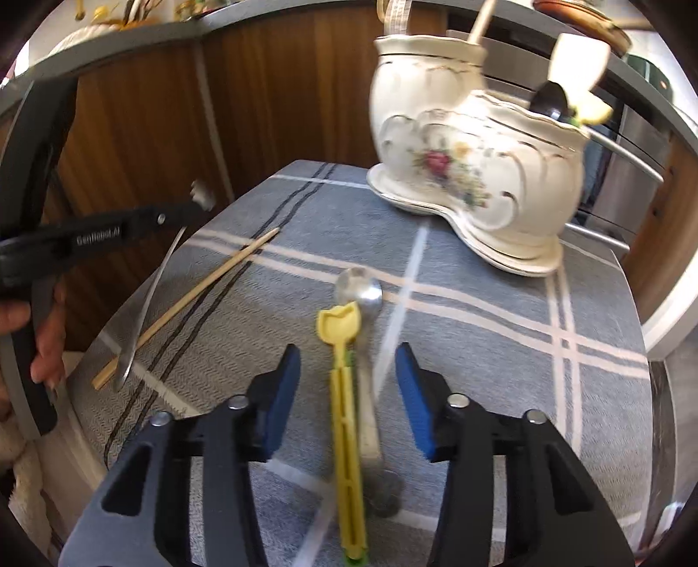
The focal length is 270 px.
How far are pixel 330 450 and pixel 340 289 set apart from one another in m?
0.092

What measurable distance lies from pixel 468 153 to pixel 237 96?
1.649 ft

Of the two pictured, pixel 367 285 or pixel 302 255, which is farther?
pixel 302 255

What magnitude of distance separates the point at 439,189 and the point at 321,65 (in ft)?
1.221

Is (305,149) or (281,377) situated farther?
(305,149)

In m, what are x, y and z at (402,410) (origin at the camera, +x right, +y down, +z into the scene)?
(0.027, 0.060, 0.118)

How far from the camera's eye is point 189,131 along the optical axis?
405mm

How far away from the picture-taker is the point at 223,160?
532mm

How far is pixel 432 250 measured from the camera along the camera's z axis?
0.193 meters

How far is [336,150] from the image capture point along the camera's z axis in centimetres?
47.8

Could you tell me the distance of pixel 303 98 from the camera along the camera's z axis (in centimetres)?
40.6

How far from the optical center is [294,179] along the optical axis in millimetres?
281

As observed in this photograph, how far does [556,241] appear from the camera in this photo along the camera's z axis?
164mm

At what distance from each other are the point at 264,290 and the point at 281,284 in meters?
0.013

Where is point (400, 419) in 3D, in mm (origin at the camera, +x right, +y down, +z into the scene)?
(26, 64, 115)

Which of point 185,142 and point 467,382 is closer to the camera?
point 467,382

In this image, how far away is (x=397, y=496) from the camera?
8.9cm

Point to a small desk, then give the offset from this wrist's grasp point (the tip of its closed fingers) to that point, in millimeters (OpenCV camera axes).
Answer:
(501,348), offset (91, 0, 7)
